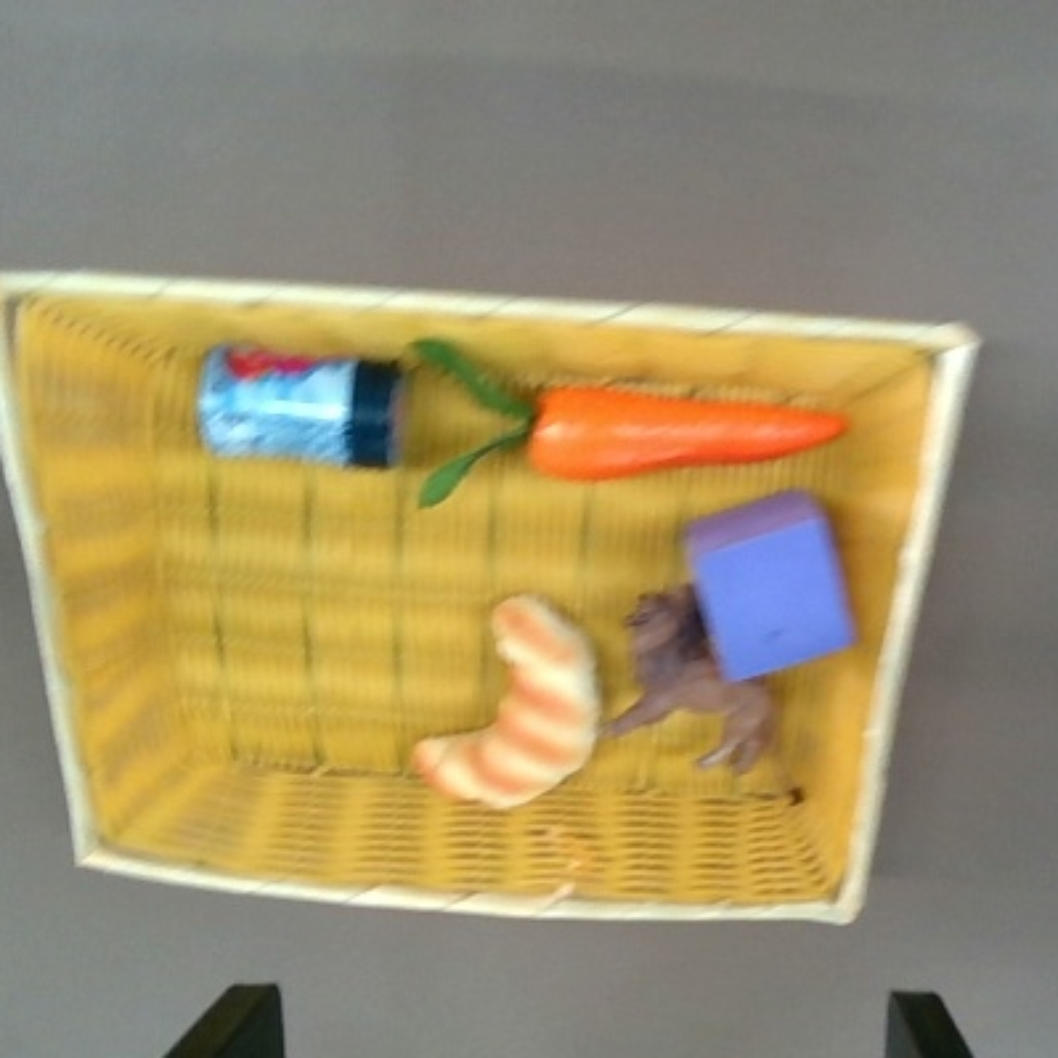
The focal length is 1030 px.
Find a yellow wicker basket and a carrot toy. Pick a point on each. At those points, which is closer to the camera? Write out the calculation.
Yellow wicker basket: pixel (261, 624), depth: about 51.1 cm
Carrot toy: pixel (584, 430), depth: about 44.4 cm
Compare the depths: 44.4 < 51.1
Closer to the camera: carrot toy
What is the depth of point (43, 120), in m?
0.427
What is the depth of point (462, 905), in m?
0.506
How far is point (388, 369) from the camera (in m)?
0.435
